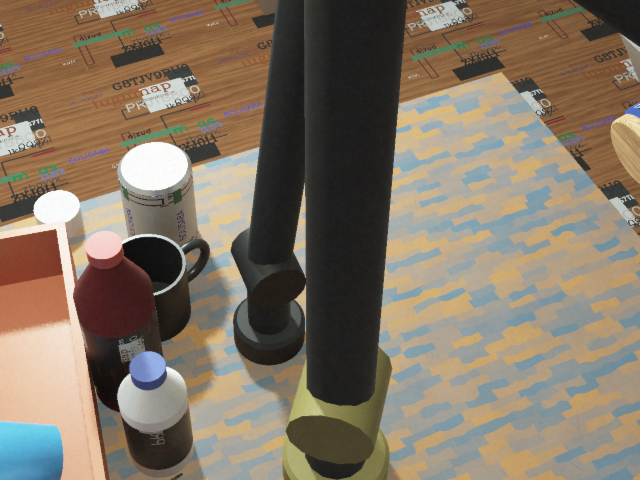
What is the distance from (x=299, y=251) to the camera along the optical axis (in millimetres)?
1163

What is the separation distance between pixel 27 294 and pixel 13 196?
97.2 centimetres

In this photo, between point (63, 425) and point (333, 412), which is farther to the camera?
point (63, 425)

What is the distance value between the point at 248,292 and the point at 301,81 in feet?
0.791

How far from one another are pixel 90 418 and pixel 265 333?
193 millimetres

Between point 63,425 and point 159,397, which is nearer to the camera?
point 159,397

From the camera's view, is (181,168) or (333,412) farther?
(181,168)

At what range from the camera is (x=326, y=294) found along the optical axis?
0.753m

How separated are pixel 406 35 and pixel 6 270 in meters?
1.437

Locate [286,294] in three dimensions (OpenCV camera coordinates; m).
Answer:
(-0.031, 0.050, 0.994)

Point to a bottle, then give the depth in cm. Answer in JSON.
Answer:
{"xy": [114, 314], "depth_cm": 91.7}

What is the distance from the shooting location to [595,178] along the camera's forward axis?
2104 millimetres

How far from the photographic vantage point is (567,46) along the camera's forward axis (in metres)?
2.353

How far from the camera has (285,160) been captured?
874 millimetres

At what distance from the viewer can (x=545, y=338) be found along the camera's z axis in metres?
1.099

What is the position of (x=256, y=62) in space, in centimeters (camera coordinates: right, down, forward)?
(-13.4, -37.4, 229.4)

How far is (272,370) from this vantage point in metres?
1.067

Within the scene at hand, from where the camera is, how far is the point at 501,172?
1.245m
